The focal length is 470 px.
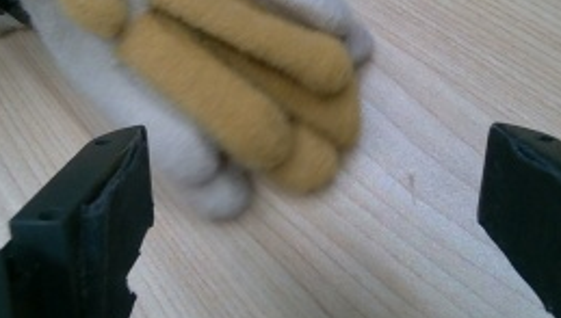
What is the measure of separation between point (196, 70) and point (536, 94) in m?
0.115

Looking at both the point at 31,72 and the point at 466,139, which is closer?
the point at 466,139

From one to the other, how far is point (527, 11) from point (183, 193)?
14.3cm

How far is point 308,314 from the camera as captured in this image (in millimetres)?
138

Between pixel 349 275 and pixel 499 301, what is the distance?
0.136ft

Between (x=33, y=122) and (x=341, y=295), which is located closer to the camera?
(x=341, y=295)

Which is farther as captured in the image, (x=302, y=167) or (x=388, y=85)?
(x=388, y=85)

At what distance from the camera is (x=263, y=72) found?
0.475 ft

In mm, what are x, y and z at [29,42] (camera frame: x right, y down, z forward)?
(-103, -48, 188)

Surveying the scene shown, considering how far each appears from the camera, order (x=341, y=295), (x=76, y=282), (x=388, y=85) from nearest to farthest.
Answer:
(x=76, y=282), (x=341, y=295), (x=388, y=85)

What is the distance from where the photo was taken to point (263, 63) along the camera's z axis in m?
0.144

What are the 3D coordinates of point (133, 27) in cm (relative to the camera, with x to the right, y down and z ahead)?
(-4.5, -4.0, 14.0)

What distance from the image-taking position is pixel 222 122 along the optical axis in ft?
0.444

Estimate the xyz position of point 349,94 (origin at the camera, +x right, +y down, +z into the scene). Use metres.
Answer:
(0.022, -0.021, 0.150)

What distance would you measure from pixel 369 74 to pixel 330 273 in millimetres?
72

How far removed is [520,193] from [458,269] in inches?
2.40

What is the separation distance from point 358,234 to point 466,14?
3.79 inches

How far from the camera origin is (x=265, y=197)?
152 millimetres

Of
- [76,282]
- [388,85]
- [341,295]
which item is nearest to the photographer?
[76,282]

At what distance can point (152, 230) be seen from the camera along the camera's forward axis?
15.0 cm

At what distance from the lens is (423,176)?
15.1 cm

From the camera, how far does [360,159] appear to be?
0.510 feet

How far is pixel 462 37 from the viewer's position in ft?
0.564
